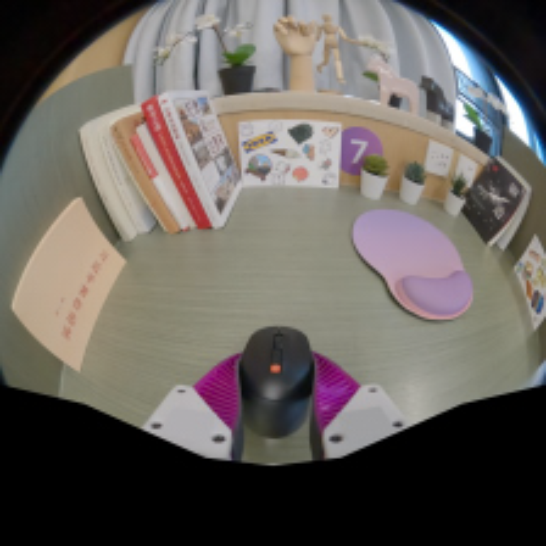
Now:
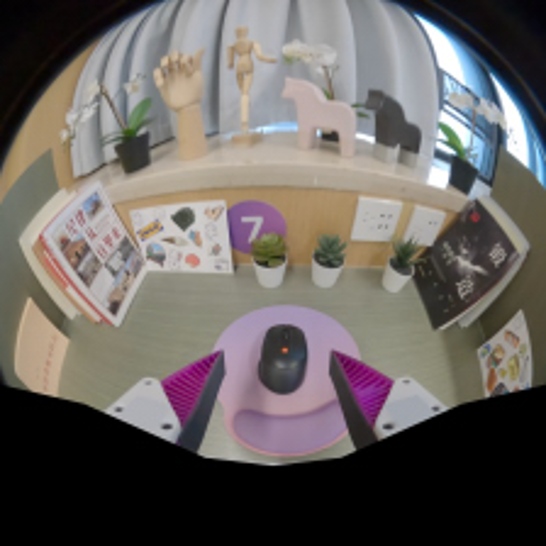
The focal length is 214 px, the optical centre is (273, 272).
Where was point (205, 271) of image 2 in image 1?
[311, 185]
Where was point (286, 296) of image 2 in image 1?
[388, 205]
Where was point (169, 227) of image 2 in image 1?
[283, 140]
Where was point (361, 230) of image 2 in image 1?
[430, 164]
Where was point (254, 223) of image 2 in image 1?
[360, 145]
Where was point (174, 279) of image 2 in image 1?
[279, 190]
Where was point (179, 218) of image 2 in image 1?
[296, 132]
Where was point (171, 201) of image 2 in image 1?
[290, 116]
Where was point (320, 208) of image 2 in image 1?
[406, 142]
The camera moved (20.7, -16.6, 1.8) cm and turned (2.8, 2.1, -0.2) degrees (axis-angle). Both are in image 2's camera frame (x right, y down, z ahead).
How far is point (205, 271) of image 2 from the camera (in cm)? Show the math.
Match in image 1: (311, 185)
Lens distortion: too large to triangulate
Estimated depth ≈ 43.0 cm
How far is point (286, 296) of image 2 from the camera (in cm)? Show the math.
Match in image 1: (388, 205)
Lens distortion: too large to triangulate
Estimated depth ≈ 38.9 cm
